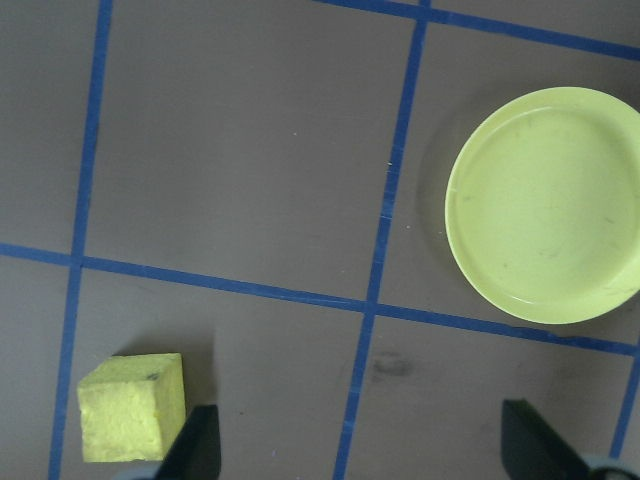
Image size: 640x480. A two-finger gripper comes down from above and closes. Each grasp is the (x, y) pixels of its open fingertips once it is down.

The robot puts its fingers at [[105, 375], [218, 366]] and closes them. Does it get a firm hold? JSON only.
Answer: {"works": false, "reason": "finger_hits_object"}

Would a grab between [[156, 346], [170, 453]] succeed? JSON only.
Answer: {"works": true}

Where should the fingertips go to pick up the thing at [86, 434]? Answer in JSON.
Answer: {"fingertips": [[103, 355], [167, 446]]}

